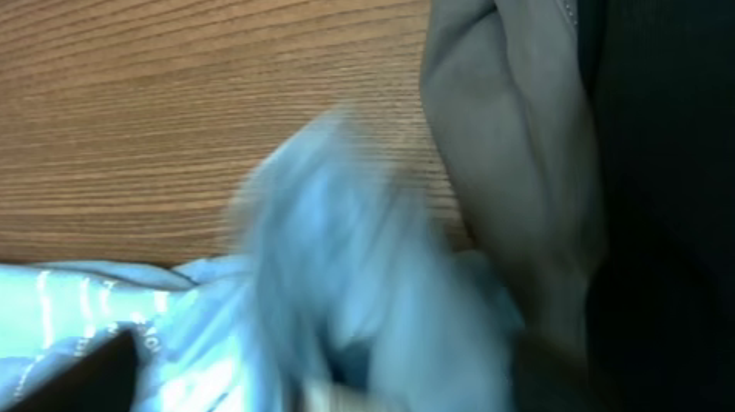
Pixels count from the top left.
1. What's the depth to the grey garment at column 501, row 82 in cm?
18.6 centimeters
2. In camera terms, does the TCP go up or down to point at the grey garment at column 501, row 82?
up
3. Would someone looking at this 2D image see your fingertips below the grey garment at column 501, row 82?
yes
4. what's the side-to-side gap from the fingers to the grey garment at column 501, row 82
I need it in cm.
right: 6.6 centimeters
